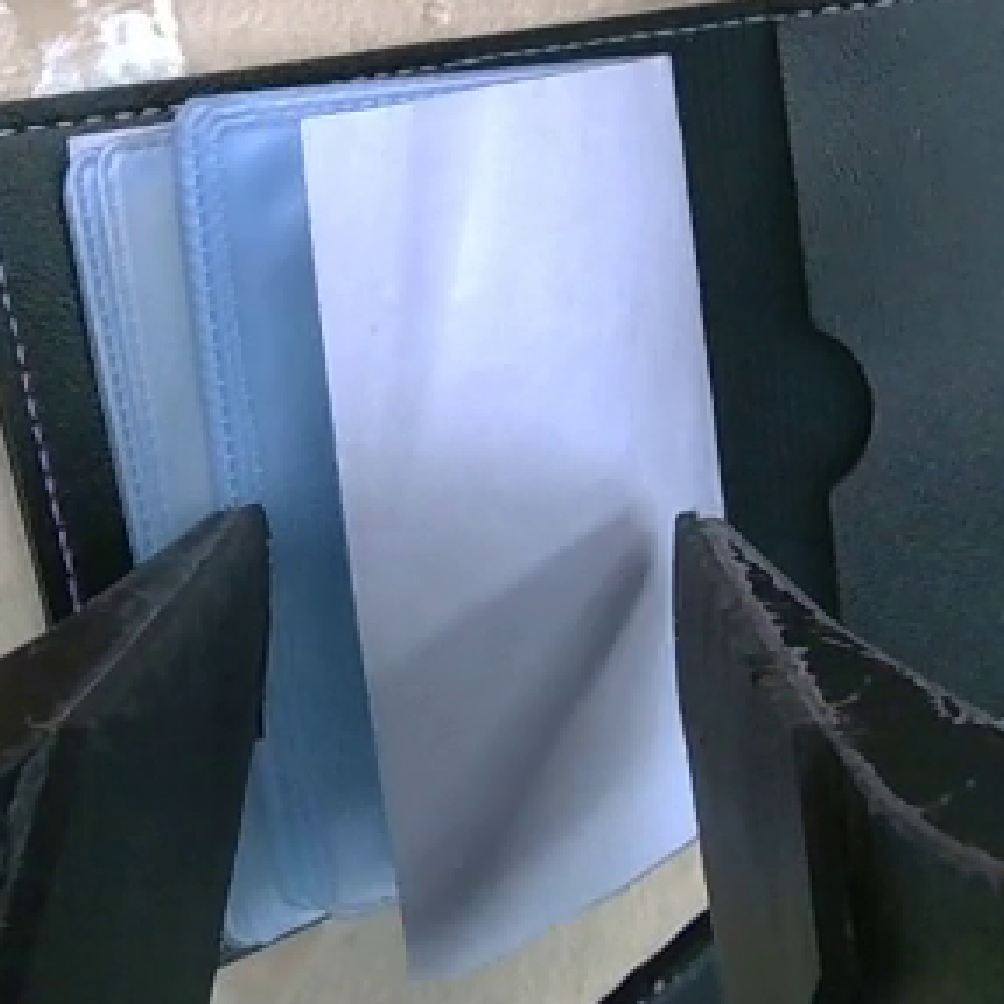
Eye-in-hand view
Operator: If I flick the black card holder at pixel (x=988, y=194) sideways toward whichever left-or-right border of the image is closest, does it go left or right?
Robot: right
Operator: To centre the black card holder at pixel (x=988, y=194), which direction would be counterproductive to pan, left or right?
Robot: left
